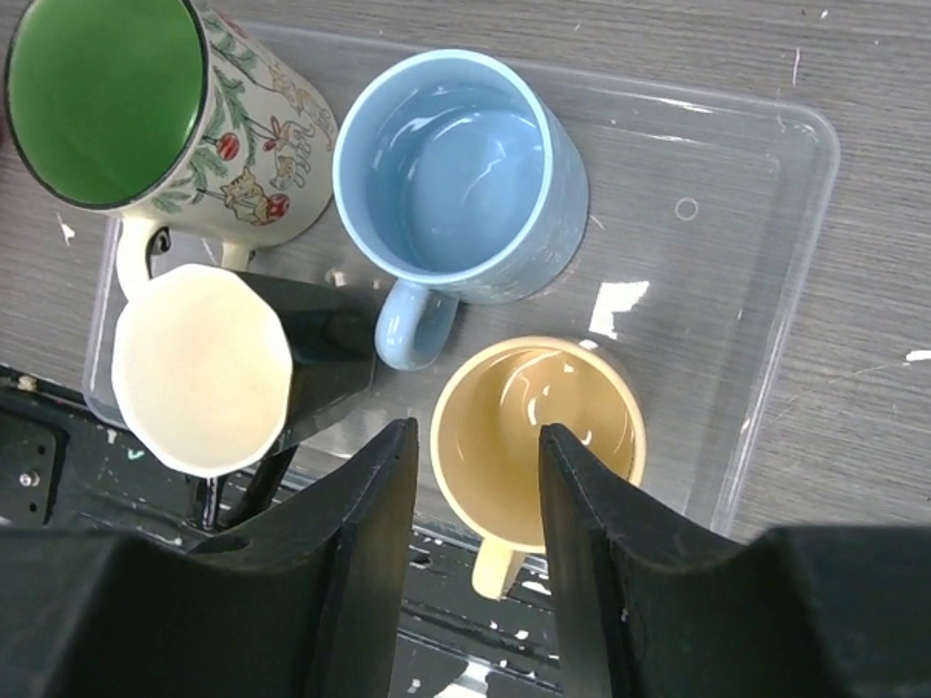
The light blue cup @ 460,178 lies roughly 202mm from the fingertips.
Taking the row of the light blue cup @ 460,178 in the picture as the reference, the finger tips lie below it.
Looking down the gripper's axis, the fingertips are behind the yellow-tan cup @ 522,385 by 108mm.
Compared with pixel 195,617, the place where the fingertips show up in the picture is higher.
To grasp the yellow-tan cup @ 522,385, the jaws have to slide right.
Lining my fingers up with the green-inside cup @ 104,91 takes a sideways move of 175mm to the left.
